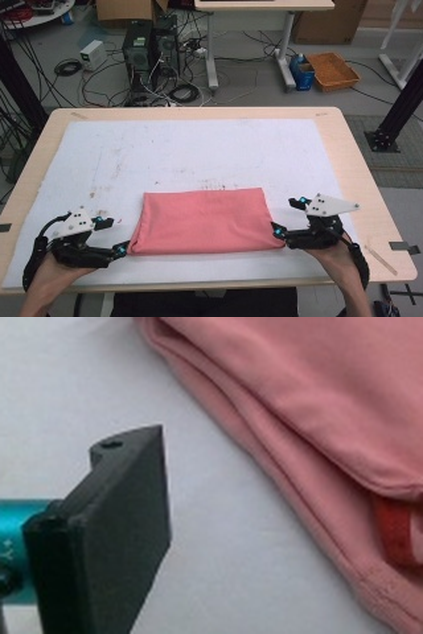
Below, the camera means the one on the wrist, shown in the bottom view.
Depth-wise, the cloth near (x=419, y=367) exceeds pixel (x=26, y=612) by 3 centimeters.
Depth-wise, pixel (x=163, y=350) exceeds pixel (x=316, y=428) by 3 centimeters.
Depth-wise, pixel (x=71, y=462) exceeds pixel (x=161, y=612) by 3 centimeters.
